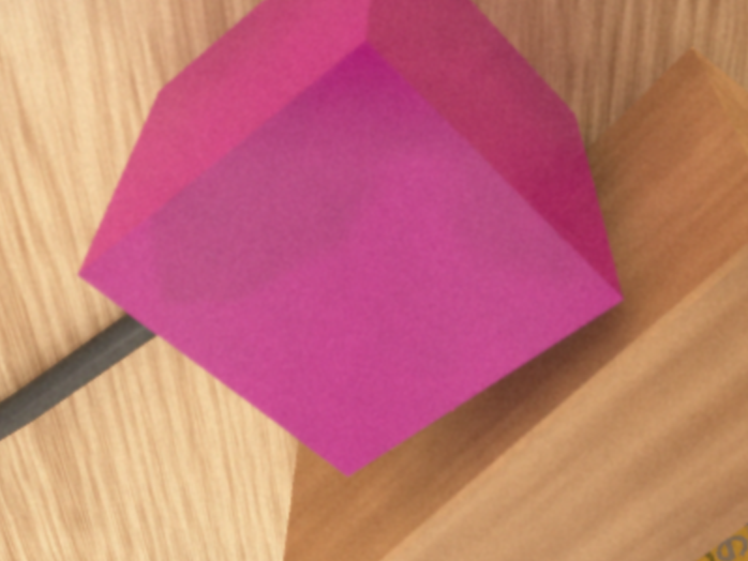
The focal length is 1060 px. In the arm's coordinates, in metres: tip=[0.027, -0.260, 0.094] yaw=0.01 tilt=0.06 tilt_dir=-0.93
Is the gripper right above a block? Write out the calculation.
Block: at (649, 389)
Where the gripper would land: (533, 285)
Gap right in the image ≈ 0.014 m
Gap up in the image ≈ -0.014 m
Image right, in the arm's axes = (cos(yaw), sin(yaw)) = (cos(0.01), sin(0.01)) = (1.000, 0.010)
Image up, in the arm's axes = (-sin(yaw), cos(yaw)) = (-0.010, 1.000)
Move = gap right × image right + gap up × image up = 0.014 × (1.000, 0.010) + (-0.014) × (-0.010, 1.000) = (0.014, -0.014) m
Goal = tip + move = (0.027, -0.260) + (0.014, -0.014) = (0.041, -0.274) m
Length of the move = √(0.014² + (-0.014)²) = 0.01980 m
Lined up (within 0.02 m)? 0.01980 < 0.02, so yes
